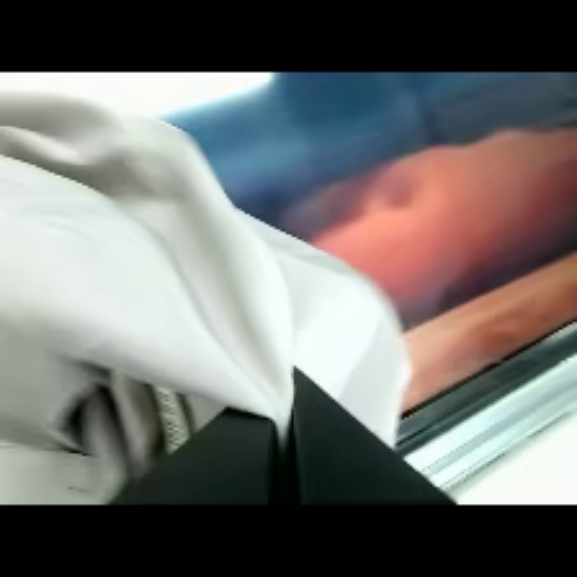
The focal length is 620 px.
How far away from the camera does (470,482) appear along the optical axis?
1.419ft

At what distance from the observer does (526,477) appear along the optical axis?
44.9 centimetres

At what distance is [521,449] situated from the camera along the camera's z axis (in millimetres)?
449

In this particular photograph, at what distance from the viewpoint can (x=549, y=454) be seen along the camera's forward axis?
0.458 m

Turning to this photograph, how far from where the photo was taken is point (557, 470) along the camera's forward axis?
460mm
